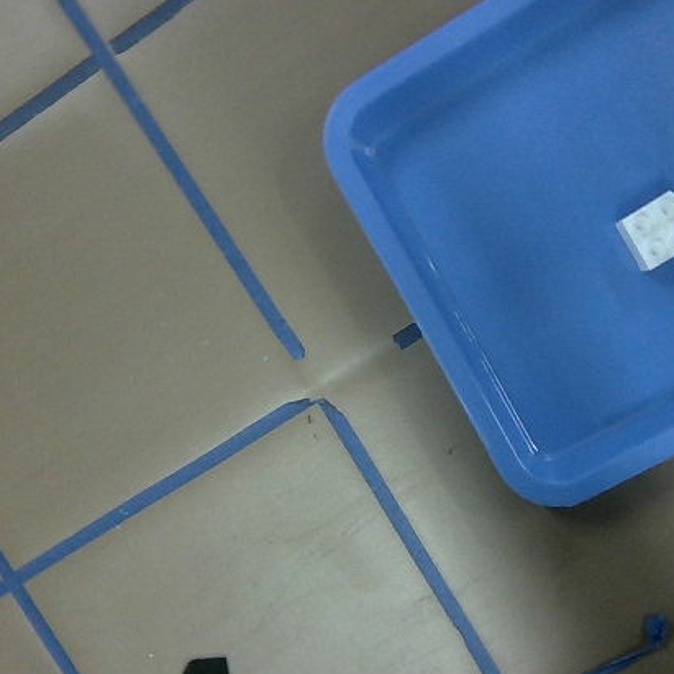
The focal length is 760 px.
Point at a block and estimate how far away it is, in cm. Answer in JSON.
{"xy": [656, 232], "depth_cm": 44.5}
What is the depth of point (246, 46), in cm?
46.9
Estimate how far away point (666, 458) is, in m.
0.430
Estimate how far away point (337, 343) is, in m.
0.476
